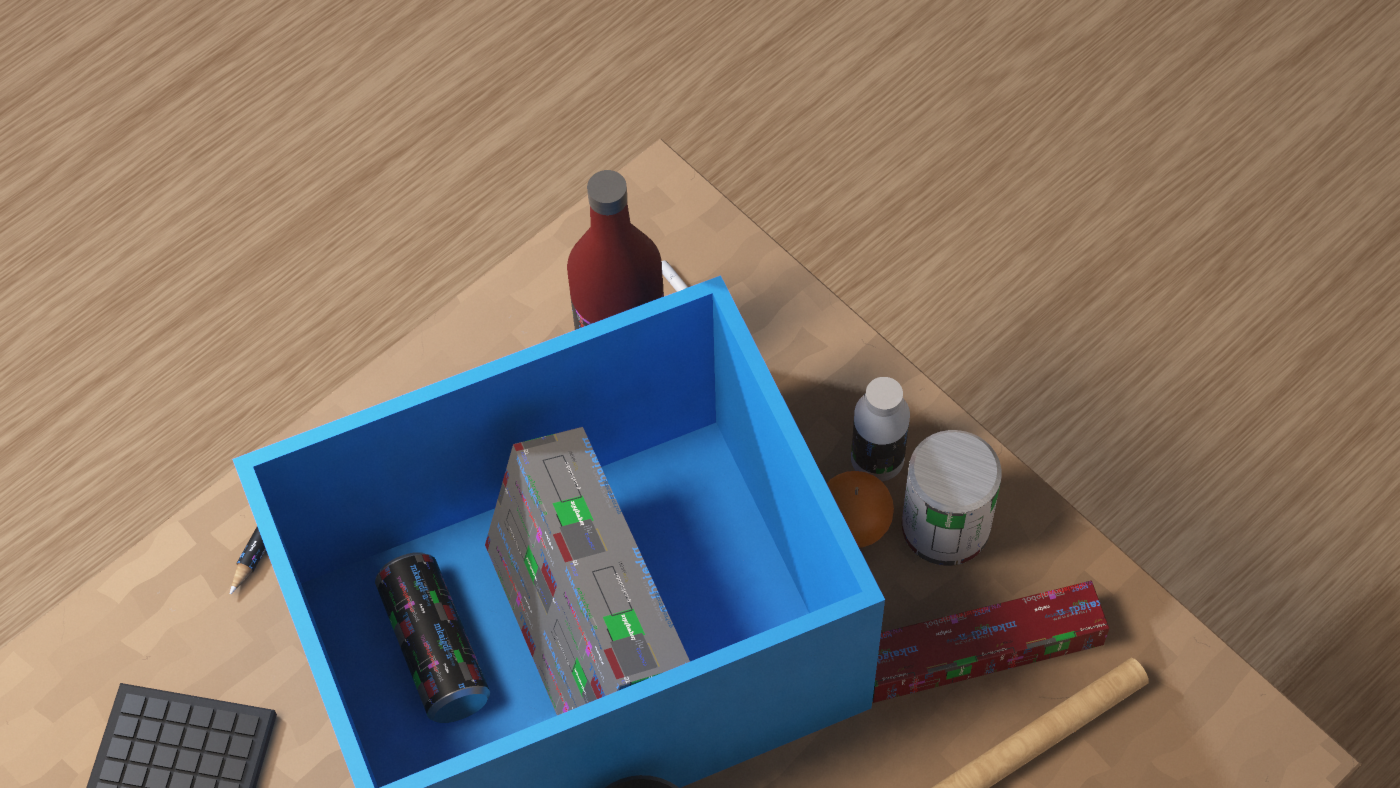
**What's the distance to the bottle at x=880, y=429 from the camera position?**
1.94 meters

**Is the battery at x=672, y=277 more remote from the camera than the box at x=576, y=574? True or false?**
true

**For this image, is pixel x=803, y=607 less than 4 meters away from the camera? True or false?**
true

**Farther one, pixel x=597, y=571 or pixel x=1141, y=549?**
pixel x=1141, y=549

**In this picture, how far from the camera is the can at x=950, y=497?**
1.89 meters

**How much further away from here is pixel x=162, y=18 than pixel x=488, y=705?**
1.50 meters

